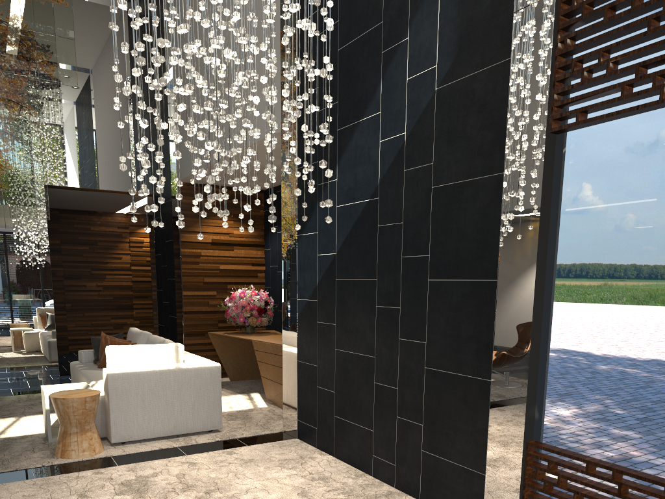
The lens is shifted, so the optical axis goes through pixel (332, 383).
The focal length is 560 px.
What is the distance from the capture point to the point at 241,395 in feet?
23.7

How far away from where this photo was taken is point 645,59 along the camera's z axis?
2.29 metres

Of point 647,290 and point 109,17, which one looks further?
point 109,17

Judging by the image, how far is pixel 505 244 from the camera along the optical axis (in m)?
2.99

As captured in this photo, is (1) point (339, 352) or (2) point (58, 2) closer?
(1) point (339, 352)

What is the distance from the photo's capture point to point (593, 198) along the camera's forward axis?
2.54m

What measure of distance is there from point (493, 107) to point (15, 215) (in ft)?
21.3

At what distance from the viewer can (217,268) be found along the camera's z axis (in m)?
8.18

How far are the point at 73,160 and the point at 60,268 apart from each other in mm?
3266

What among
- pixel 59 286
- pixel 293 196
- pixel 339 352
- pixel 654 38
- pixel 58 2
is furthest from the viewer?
pixel 59 286

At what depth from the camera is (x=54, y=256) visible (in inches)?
428

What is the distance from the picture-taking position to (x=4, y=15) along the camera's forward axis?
22.3 ft

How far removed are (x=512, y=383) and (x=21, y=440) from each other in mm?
4388

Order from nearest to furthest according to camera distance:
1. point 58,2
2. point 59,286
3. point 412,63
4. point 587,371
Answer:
point 587,371
point 412,63
point 58,2
point 59,286

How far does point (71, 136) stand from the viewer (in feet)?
26.8

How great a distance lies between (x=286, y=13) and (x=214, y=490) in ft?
10.1

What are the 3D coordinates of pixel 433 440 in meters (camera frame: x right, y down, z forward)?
(0.65, 0.37, 3.62)

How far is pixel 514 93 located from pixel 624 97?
72 cm

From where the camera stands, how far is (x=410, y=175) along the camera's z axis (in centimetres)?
360

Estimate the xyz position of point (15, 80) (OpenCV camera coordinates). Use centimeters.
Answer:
(-393, -376, 694)

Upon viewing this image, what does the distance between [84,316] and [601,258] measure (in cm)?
1080

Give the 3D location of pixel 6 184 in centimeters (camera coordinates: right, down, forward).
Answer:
(-411, -252, 706)

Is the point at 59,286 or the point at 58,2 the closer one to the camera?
the point at 58,2
